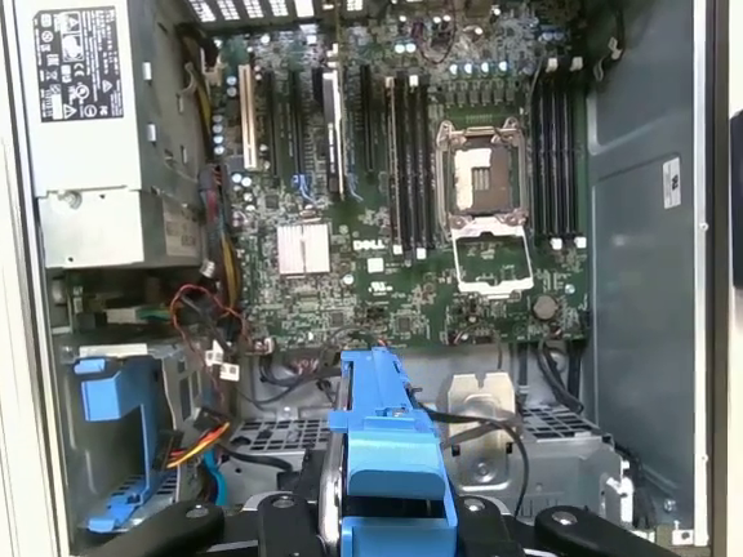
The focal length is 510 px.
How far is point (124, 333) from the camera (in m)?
0.36
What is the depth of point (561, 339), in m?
0.46
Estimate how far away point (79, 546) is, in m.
0.32
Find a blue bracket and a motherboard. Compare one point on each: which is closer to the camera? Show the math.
Blue bracket: at (395, 454), depth ≈ 10.6 cm
Motherboard: at (400, 154), depth ≈ 44.1 cm
Comparison: 10.6 < 44.1
Closer: blue bracket
